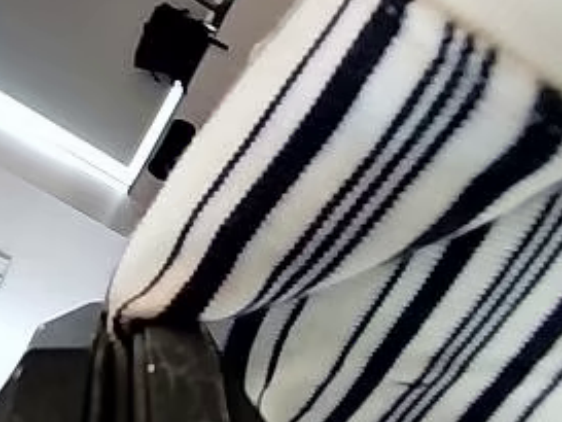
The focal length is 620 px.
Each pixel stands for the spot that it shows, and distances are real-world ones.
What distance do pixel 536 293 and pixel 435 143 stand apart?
0.107 feet

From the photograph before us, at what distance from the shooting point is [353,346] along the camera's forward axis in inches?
4.03

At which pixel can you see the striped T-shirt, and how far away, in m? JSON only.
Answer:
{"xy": [447, 260], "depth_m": 0.096}

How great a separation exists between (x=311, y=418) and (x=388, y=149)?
5.1 centimetres

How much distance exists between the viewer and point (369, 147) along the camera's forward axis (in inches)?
3.23

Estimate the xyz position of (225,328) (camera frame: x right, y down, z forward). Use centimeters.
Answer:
(-0.8, 1.8, 9.5)

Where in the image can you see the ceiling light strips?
[3,103]

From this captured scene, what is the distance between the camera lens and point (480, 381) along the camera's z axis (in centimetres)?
10.5

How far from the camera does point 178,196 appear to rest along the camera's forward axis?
0.085 metres

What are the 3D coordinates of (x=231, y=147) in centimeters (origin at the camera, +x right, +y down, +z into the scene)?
(-0.7, -0.8, 8.3)

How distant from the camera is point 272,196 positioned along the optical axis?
0.272ft

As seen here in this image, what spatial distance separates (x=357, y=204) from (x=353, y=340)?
1.05 inches

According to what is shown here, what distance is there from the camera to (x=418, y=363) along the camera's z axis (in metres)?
0.104

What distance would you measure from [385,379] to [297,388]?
0.046 feet

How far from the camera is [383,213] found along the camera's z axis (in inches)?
3.44

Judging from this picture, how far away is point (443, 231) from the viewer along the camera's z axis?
0.092 m
